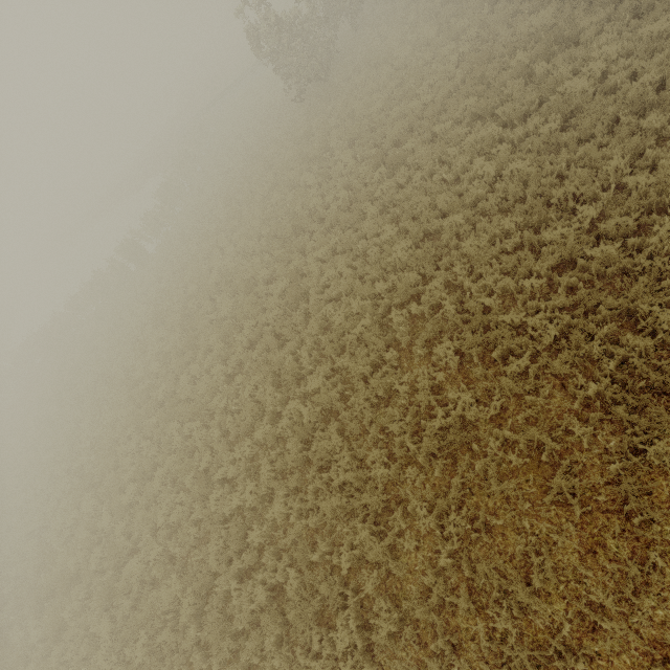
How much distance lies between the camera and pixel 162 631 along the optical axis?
8156mm

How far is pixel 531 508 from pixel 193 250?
19.6 meters

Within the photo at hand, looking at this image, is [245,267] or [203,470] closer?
[203,470]

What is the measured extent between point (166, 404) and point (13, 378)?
25340mm

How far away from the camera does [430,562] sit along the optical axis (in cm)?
615

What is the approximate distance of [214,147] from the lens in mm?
29438

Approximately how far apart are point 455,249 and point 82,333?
27.6 meters

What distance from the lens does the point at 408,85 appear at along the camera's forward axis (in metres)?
14.2

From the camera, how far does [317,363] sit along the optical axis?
10.2 m

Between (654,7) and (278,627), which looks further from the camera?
(654,7)

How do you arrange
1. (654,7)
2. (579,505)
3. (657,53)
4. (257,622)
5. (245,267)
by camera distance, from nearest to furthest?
1. (579,505)
2. (257,622)
3. (657,53)
4. (654,7)
5. (245,267)

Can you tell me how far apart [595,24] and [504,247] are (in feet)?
24.9

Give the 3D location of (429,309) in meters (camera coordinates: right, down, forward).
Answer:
(2.45, -0.66, 8.68)

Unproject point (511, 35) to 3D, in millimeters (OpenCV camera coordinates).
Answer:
(6459, -10982, 12266)

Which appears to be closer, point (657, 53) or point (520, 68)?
point (657, 53)

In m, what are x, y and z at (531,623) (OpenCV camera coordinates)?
(2.97, 4.36, 5.06)

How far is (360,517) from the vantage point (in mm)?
7066

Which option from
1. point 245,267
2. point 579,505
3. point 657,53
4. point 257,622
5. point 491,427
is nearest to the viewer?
point 579,505

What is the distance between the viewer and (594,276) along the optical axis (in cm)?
669

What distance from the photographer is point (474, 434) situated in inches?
251

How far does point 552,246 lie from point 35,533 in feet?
73.1

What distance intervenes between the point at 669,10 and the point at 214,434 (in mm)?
17391
